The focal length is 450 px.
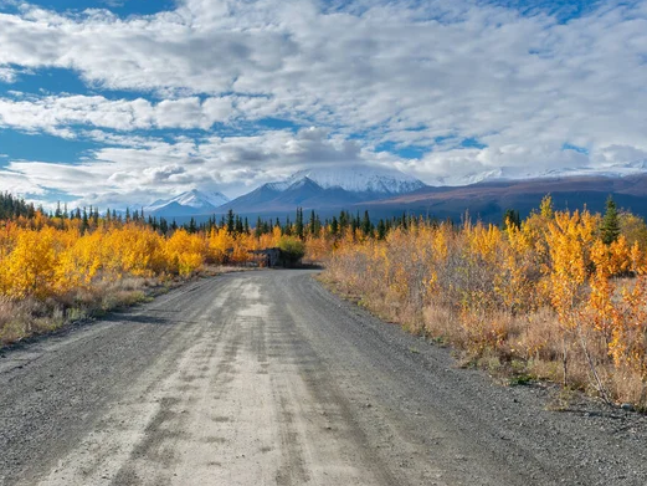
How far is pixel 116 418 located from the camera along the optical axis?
5.66m

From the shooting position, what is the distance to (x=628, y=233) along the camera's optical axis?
3900cm

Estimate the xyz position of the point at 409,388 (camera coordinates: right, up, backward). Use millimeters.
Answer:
(1385, -2344, -7170)

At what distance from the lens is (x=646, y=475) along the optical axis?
4350 millimetres

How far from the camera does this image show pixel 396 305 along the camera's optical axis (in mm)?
15710

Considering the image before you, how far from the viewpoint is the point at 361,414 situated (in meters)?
5.95

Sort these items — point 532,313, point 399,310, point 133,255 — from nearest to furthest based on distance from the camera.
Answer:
point 532,313 < point 399,310 < point 133,255

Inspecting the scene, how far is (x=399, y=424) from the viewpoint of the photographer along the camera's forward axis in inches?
221

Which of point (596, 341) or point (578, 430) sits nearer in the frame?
point (578, 430)

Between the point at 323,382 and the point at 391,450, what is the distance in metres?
2.66

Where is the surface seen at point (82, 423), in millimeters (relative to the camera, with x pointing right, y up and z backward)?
(-2925, -2190, -5515)

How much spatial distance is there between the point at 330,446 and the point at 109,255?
26827mm

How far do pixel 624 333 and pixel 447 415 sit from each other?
414cm

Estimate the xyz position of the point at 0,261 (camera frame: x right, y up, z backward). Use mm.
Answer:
(-10686, -621, -15085)

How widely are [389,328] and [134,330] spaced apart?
7043 millimetres

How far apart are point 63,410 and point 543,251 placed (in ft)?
41.1

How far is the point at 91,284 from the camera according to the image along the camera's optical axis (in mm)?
19407

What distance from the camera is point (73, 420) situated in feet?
18.4

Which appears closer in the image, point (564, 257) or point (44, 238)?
point (564, 257)

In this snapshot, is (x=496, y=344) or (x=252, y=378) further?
(x=496, y=344)

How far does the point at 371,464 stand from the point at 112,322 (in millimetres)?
11164

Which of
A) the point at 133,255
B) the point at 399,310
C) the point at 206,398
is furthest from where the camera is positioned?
the point at 133,255

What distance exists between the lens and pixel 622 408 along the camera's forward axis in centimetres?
621
